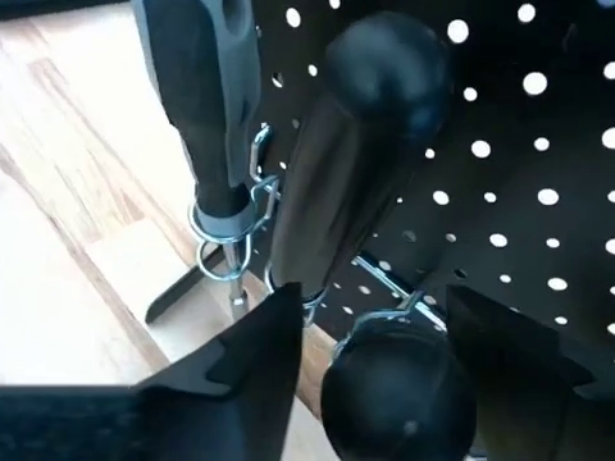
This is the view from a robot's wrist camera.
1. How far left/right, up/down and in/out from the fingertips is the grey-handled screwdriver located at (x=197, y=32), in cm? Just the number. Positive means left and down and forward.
[4.4, -6.6, 1.2]
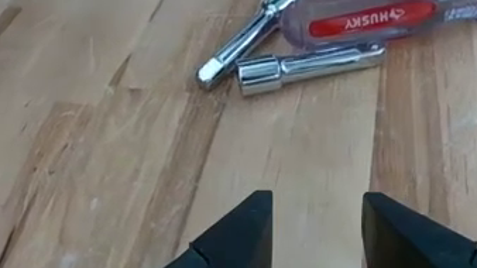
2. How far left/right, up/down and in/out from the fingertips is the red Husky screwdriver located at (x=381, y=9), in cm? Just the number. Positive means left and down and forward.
[-3.8, -3.8, 12.1]
